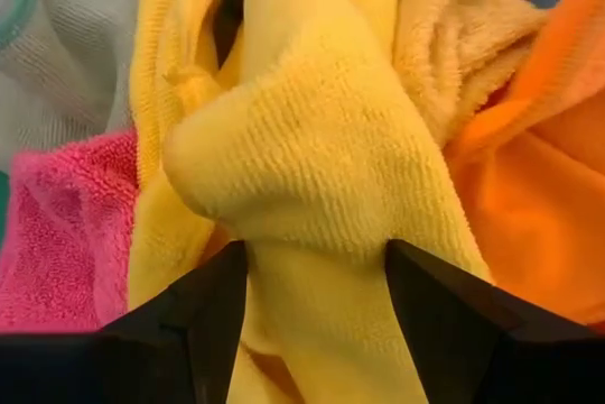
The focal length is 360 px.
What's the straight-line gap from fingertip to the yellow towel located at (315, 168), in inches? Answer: Around 1.2 inches.
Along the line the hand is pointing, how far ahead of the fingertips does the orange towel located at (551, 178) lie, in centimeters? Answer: Around 5.8 centimeters.
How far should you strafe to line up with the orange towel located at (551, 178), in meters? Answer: Right: 0.111 meters.
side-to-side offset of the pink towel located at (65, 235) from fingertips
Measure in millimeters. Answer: Left: 110 millimeters.
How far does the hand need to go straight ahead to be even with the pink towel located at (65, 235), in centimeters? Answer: Around 5.5 centimeters.
